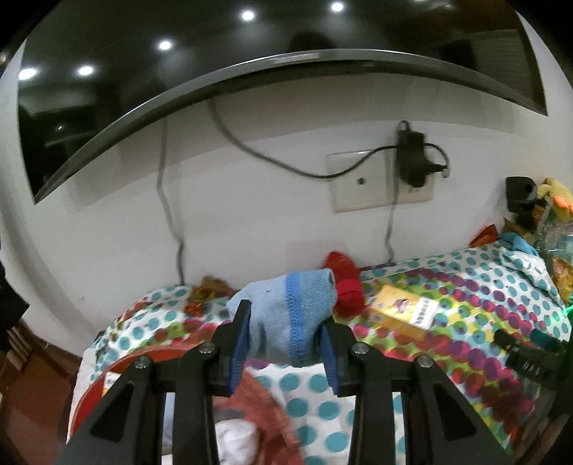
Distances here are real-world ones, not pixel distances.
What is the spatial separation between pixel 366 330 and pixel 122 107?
1.295 feet

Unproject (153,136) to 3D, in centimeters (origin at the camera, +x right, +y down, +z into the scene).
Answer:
(-19.2, -16.4, 25.5)

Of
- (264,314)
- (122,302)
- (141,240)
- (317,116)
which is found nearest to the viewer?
(264,314)

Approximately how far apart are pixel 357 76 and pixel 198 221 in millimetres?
318

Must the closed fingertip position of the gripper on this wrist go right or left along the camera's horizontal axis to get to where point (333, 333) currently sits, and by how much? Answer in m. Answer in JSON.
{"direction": "right", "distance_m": 0.021}

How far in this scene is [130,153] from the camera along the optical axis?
26.6 centimetres

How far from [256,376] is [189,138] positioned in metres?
0.33

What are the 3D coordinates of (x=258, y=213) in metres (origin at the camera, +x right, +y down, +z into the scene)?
(-0.036, -0.050, 0.323)

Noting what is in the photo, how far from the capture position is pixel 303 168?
28.6 centimetres

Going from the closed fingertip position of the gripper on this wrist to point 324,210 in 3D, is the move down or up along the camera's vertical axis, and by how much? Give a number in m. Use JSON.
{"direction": "up", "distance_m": 0.089}

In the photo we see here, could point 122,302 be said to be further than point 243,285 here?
Yes

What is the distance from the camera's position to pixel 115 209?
0.32 m

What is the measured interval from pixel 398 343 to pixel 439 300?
0.344 feet

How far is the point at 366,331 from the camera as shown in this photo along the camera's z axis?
0.26 m

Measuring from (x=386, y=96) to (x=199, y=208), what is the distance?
0.32 metres

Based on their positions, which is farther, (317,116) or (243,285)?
(243,285)

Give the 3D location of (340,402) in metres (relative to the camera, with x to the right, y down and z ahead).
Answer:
(0.063, 0.170, 0.191)

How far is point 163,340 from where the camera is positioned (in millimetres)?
293

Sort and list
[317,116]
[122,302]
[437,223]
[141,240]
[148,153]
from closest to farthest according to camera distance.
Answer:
[317,116] < [148,153] < [437,223] < [141,240] < [122,302]

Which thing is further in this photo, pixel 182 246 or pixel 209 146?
pixel 182 246

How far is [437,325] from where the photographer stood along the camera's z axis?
236mm

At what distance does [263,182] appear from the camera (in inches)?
11.75

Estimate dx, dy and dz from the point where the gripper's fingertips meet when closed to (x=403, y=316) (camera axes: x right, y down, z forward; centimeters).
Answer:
(15.0, 5.1, 10.4)

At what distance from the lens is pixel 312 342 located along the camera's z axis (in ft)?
0.29

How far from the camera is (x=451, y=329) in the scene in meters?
0.22

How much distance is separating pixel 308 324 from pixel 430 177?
322mm

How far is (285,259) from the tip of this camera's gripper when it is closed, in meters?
0.23
